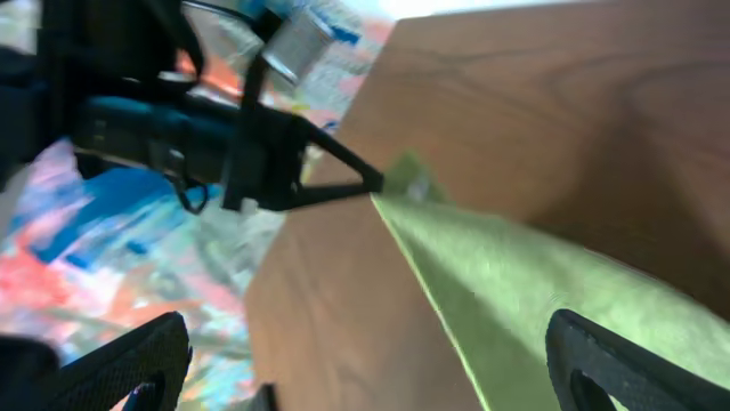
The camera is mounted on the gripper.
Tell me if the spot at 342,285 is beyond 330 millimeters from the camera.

yes

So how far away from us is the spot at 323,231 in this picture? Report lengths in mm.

757 millimeters.

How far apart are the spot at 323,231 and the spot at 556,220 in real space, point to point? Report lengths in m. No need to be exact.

Close to 0.48 meters.

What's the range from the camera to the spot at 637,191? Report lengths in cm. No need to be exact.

It's 31 centimeters away.

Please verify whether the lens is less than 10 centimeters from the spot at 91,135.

no

